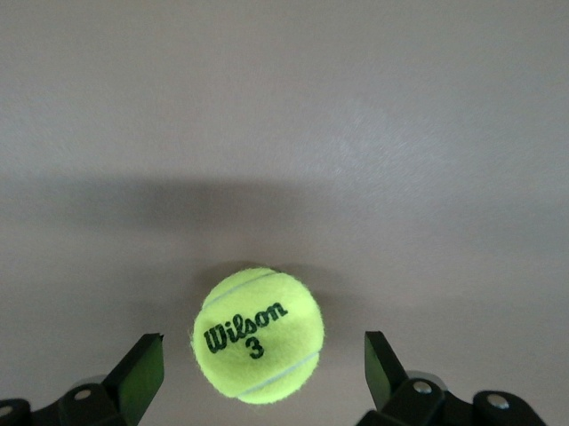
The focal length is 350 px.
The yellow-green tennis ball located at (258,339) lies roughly 0.2in from the fingertips.
